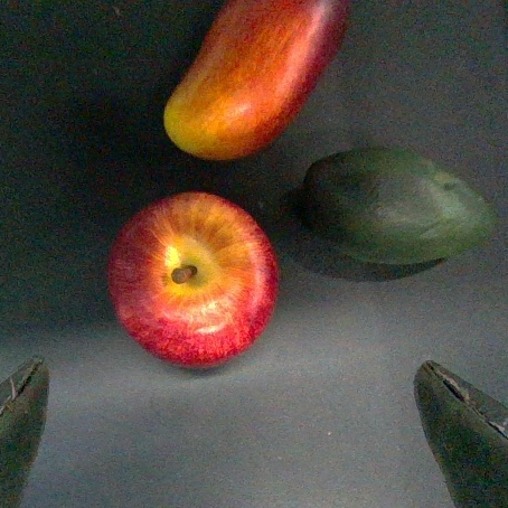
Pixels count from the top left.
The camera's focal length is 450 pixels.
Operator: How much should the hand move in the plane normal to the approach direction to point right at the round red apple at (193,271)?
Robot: 0.9 cm to the left, 2.0 cm down.
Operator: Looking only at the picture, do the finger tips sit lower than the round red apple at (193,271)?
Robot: Yes.
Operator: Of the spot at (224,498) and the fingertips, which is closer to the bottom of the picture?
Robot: The spot at (224,498).
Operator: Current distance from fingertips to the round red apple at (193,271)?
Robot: 8.5 cm.
